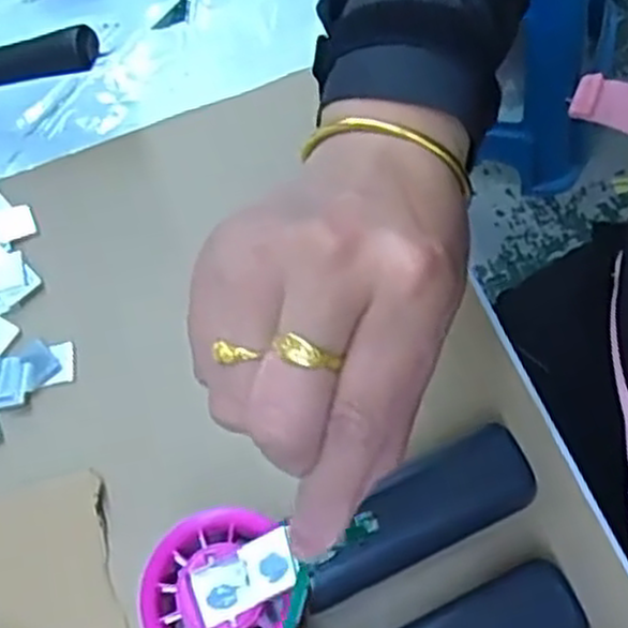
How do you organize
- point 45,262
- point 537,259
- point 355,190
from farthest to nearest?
point 537,259 > point 45,262 > point 355,190

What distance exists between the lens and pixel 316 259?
0.761 feet

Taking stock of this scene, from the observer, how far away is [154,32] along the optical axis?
51.4cm

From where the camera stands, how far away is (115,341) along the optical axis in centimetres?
42.5

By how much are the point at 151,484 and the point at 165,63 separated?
9.91 inches

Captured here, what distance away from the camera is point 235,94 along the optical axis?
0.48 metres

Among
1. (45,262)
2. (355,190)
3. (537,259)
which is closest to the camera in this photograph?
(355,190)

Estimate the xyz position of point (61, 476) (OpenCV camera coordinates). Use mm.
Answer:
(-113, 72, 393)

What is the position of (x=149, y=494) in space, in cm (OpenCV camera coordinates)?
(-7.5, 8.2, 39.9)

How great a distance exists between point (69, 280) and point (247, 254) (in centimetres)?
22.3

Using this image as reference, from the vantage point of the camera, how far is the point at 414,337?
0.23m

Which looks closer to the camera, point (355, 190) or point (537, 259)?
point (355, 190)

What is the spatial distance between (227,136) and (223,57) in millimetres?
57

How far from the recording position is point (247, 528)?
32.6cm

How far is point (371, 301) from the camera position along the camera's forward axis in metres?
0.23

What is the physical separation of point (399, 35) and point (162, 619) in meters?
0.23

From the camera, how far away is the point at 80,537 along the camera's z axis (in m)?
0.38

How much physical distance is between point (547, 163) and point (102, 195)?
93.7 centimetres

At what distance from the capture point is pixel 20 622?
14.61 inches

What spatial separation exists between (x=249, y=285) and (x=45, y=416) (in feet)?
0.67

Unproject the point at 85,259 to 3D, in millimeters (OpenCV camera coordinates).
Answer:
(-120, -30, 447)
